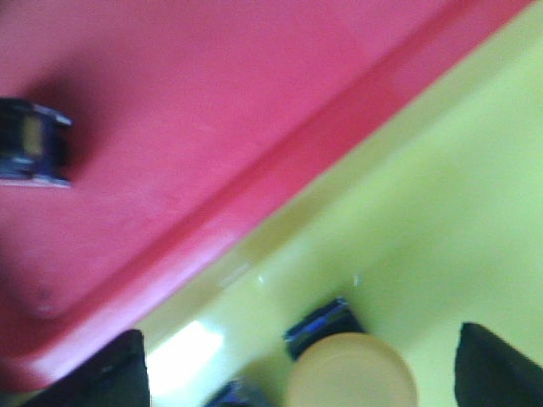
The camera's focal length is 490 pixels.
Lateral offset, tool tip to the yellow plastic tray at <478, 210>?
Answer: 0.074 m to the right
Before approaching the red tray at <209, 108>, how far must I move horizontally and vertically to be lined up?
Answer: 0.044 m to the left and 0.044 m up
how far away is the red tray at <209, 108> from the camera in this shot
Answer: 0.219 m
How far must you still advance to be level with the yellow plastic tray at <478, 210>?
Answer: 0.109 m
